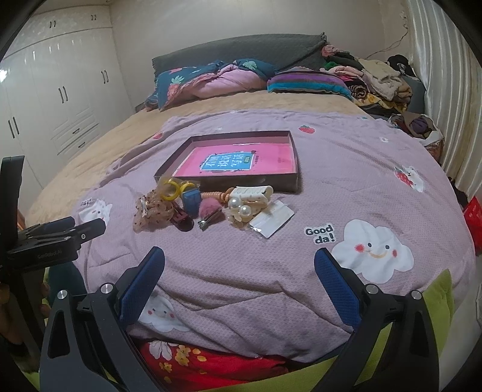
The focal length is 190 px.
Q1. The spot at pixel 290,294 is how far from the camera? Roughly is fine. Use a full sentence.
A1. The camera sees the spot at pixel 290,294 at a depth of 208 mm.

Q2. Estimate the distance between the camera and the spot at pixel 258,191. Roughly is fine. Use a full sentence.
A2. The z-distance from the camera to the spot at pixel 258,191 is 295 mm.

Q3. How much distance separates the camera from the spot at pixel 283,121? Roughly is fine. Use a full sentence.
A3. The camera sees the spot at pixel 283,121 at a depth of 639 mm.

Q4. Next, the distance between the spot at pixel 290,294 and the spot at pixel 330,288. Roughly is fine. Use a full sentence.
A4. The segment joining the spot at pixel 290,294 and the spot at pixel 330,288 has a length of 139 mm.

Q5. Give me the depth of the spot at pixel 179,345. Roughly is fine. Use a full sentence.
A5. In camera coordinates, the spot at pixel 179,345 has a depth of 234 mm.

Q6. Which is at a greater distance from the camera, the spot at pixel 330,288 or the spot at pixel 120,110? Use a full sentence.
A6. For the spot at pixel 330,288 versus the spot at pixel 120,110, the deeper object is the spot at pixel 120,110.

